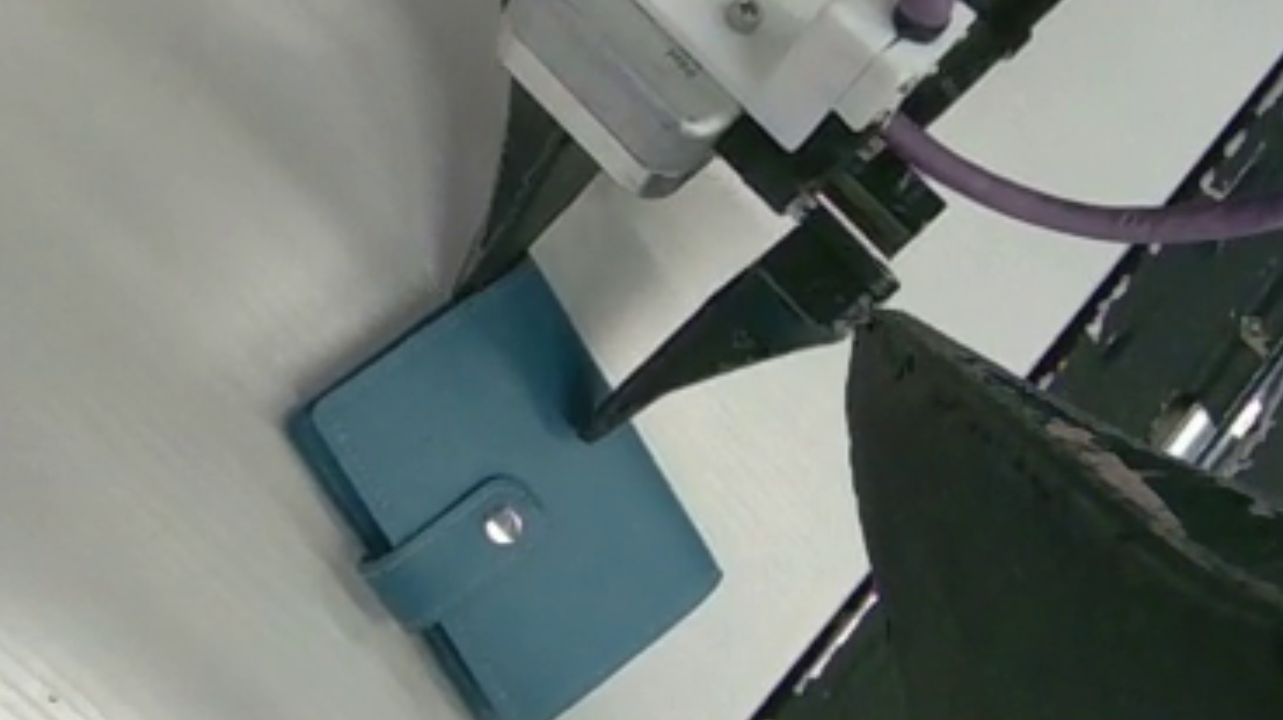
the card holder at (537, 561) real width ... 80mm
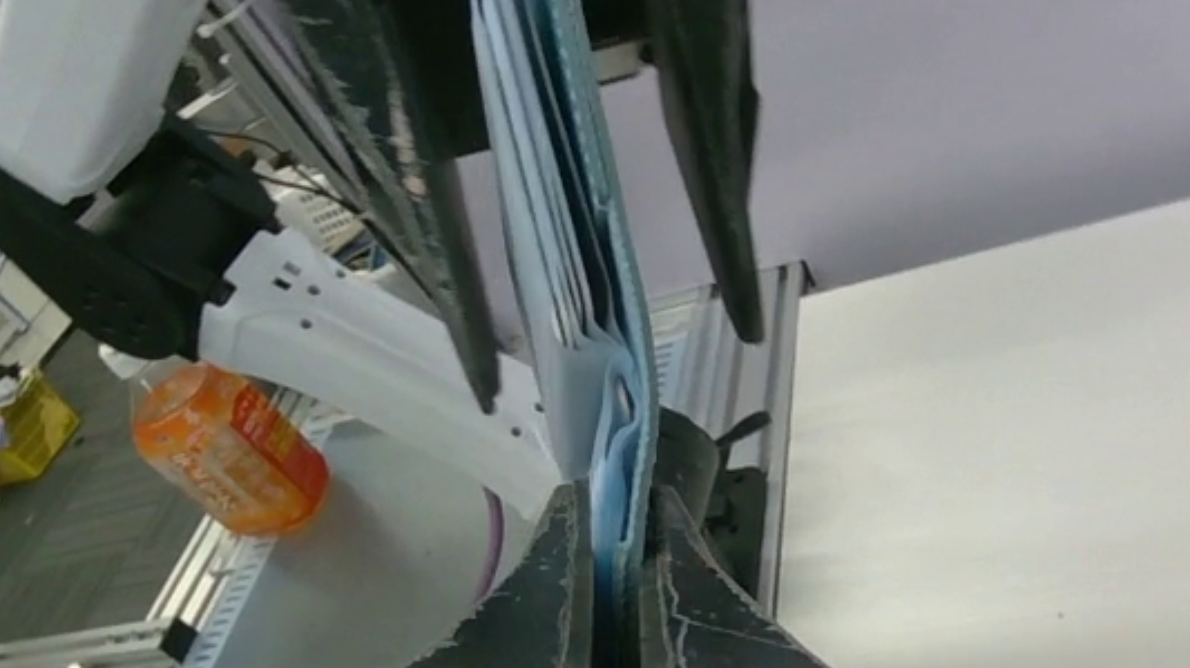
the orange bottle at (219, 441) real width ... 98mm
